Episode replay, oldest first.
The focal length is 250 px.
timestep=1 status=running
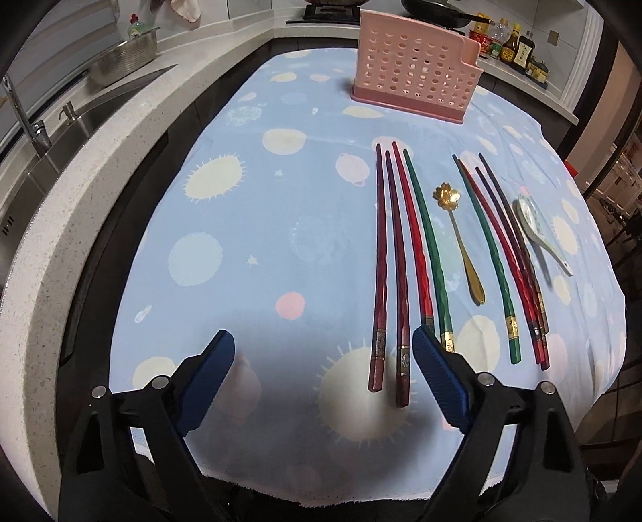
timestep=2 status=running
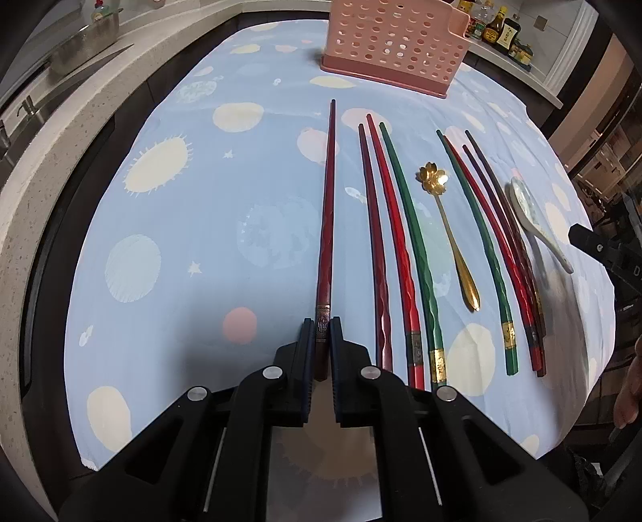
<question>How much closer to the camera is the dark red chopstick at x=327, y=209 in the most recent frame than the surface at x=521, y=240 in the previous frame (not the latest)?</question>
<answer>0.037 m</answer>
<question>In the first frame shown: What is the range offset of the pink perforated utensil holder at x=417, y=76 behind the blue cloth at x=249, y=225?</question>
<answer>About 0.058 m</answer>
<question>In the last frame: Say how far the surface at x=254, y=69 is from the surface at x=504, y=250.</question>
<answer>About 0.336 m</answer>
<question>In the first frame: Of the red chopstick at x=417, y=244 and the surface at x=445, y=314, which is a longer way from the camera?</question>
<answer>The red chopstick at x=417, y=244</answer>
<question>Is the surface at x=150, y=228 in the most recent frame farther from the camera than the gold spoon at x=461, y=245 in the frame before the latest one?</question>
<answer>No</answer>
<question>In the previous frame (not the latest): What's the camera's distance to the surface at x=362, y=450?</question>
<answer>About 0.116 m</answer>
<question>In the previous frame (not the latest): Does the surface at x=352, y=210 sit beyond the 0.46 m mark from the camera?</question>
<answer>No</answer>
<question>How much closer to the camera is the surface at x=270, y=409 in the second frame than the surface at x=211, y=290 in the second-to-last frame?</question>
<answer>0.104 m</answer>
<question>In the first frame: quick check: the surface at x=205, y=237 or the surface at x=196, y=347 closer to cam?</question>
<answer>The surface at x=196, y=347</answer>
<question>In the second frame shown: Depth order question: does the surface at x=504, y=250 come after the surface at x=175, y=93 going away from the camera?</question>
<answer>No</answer>
